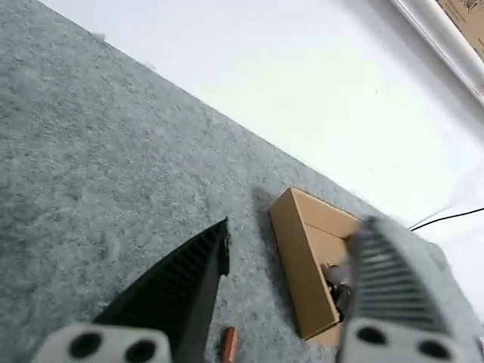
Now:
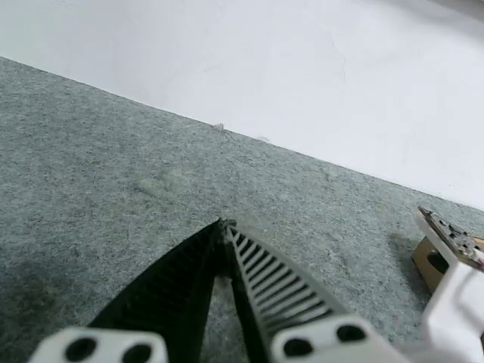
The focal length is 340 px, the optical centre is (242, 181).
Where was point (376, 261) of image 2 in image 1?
[237, 209]
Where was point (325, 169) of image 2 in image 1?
[208, 113]
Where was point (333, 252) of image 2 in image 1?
[199, 195]
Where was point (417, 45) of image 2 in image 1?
[317, 12]
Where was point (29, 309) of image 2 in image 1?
out of view
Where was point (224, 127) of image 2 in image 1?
[106, 40]
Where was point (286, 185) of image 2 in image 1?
[164, 120]
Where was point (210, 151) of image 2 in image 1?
[82, 62]
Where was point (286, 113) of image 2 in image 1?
[179, 44]
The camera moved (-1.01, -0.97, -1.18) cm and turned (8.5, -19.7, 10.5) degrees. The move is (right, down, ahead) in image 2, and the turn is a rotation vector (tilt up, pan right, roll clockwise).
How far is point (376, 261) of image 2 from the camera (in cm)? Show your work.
In image 1: (237, 209)
Lens distortion: small
Corrected for the turn = (237, 209) rotated by (-8.5, 19.7, -10.5) degrees = (370, 253)
Parallax in y = 253 - 261 = -8 px, too small to triangulate
Estimated depth ≈ 33.5 cm
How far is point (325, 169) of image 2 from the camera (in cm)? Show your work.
In image 1: (208, 113)
Lens distortion: small
Corrected for the turn = (208, 113) rotated by (-8.5, 19.7, -10.5) degrees = (318, 160)
Parallax in y = 160 - 169 = -9 px, too small to triangulate
Estimated depth ≈ 45.8 cm
